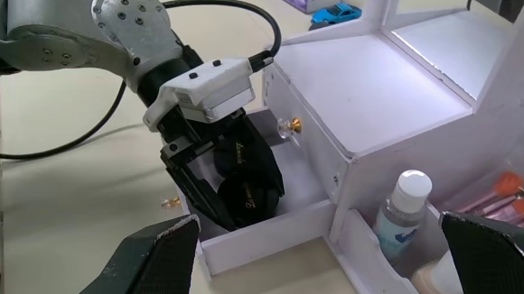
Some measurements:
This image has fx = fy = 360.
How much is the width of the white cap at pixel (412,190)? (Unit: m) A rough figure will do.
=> ~0.02 m.
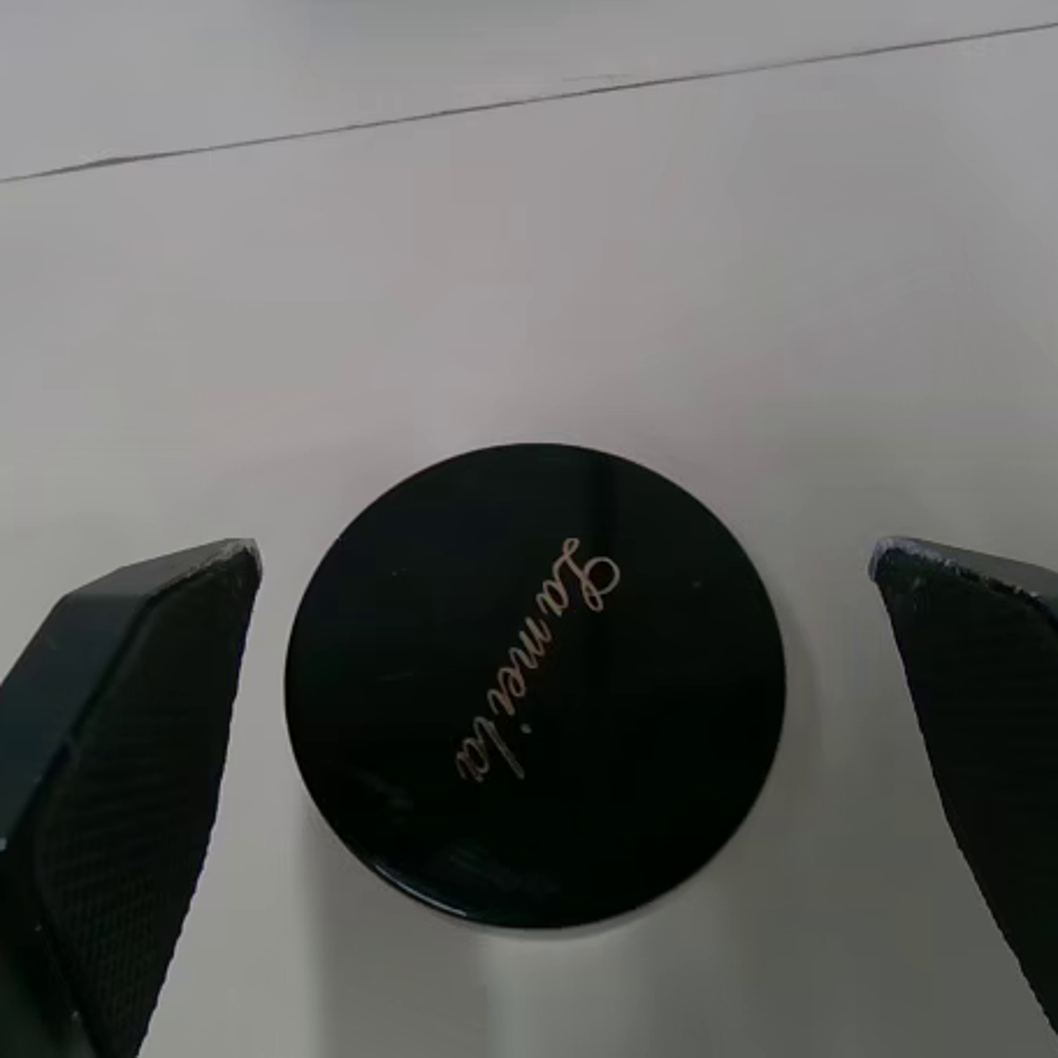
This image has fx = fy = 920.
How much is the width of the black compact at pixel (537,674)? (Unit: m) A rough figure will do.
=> ~0.05 m.
